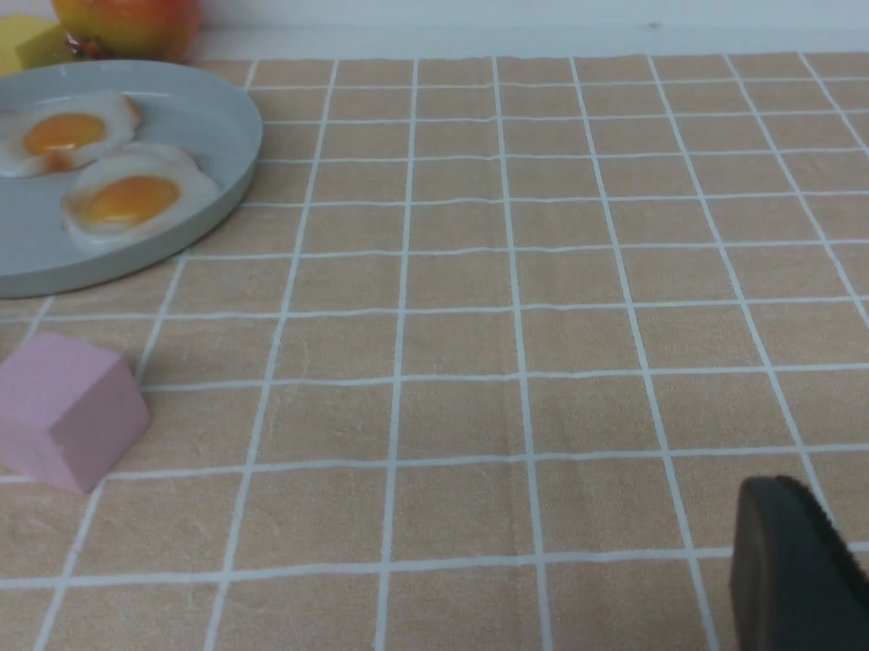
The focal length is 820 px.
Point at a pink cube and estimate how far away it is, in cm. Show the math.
Pixel: (55, 410)
Endpoints: (5, 463), (122, 357)
Size in pixels = √((122 − 5)² + (463 − 357)²) = 158 px
Actual size ≈ 5.2 cm
Distance from the camera = focal length × actual size / size in pixels = 820 × 5.2 / 158 = 27.0 cm
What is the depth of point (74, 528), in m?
0.261
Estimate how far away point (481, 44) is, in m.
0.518
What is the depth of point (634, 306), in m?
0.341
